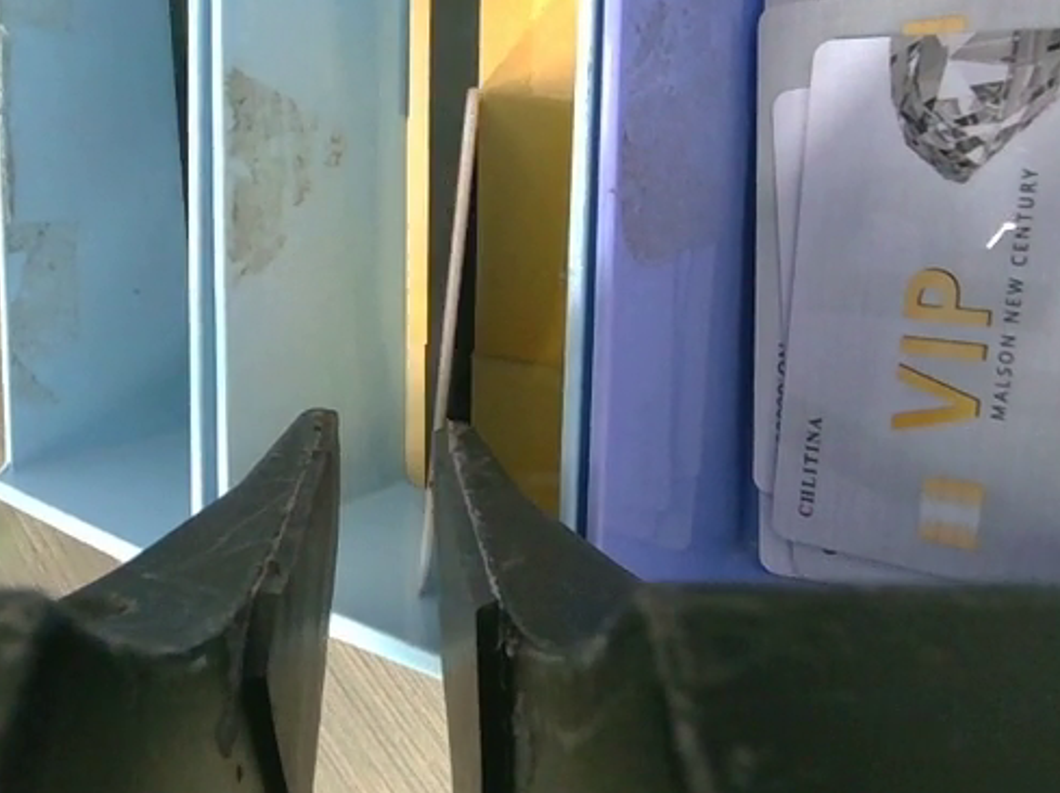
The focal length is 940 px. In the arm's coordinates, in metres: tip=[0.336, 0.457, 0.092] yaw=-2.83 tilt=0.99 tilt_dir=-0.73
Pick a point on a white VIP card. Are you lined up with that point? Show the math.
White VIP card: pixel (1013, 202)
Where the gripper would land if it went straight down: (530, 396)
Gap right in the picture ≈ 0.079 m
Gap up in the picture ≈ 0.037 m
Picture right, in the arm's axes = (cos(yaw), sin(yaw)) = (cos(-2.83), sin(-2.83)) = (-0.952, -0.307)
Picture up, in the arm's axes = (-sin(yaw), cos(yaw)) = (0.307, -0.952)
Move = gap right × picture right + gap up × picture up = 0.079 × (-0.952, -0.307) + 0.037 × (0.307, -0.952) = (-0.064, -0.059) m
New position = tip + move = (0.336, 0.457) + (-0.064, -0.059) = (0.272, 0.398) m
Distance to move = √((-0.064)² + (-0.059)²) = 0.087 m
Lined up (within 0.02 m)? 0.087 ≥ 0.02, so no
